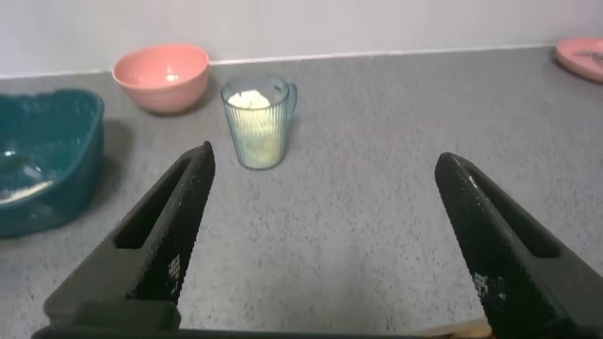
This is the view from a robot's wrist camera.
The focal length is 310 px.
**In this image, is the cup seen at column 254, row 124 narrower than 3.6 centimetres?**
No.

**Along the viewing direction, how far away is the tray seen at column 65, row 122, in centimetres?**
43.3 centimetres.

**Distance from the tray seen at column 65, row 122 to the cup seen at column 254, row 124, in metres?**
0.291 metres.

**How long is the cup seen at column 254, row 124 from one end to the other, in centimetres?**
12.8 centimetres.

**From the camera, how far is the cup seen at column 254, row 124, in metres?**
0.364 metres.

